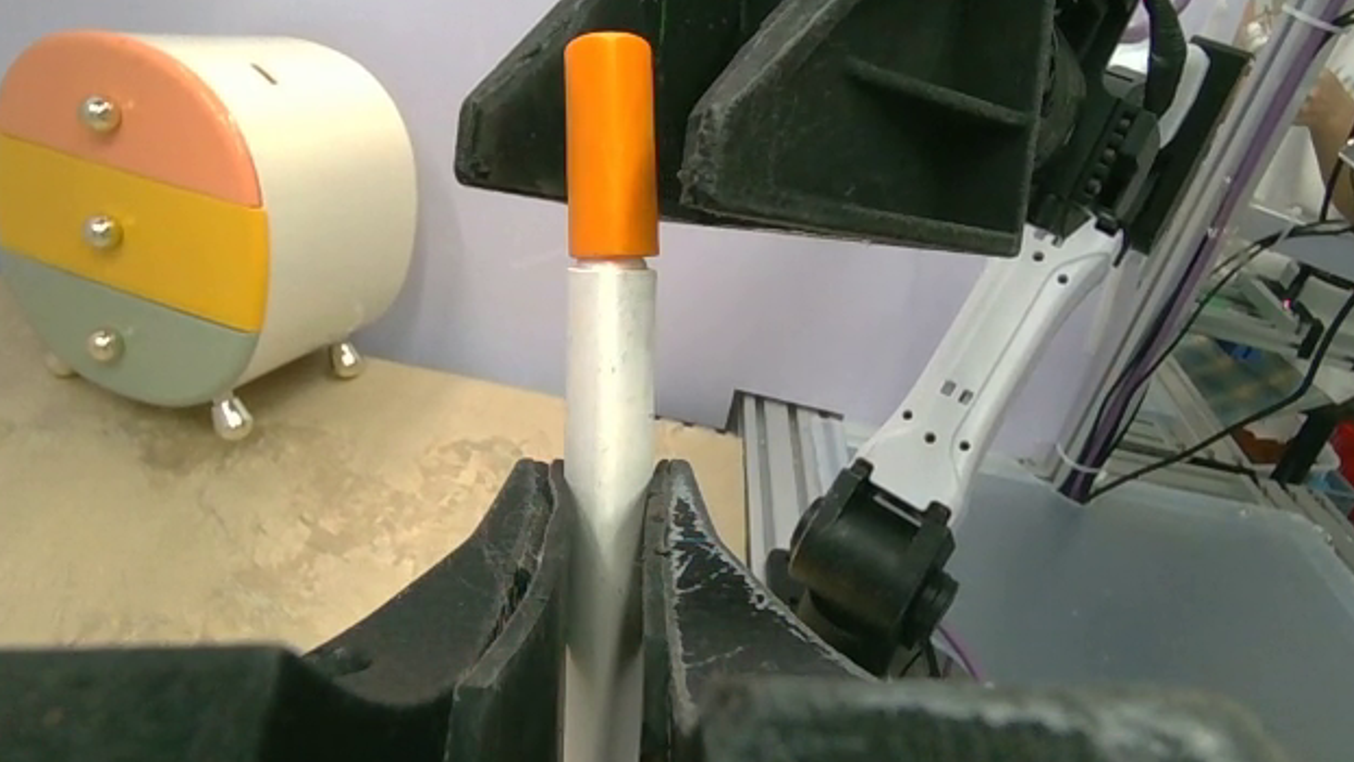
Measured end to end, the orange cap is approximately 3.0 cm.
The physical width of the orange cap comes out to 1.2 cm.
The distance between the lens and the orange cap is 12.6 cm.
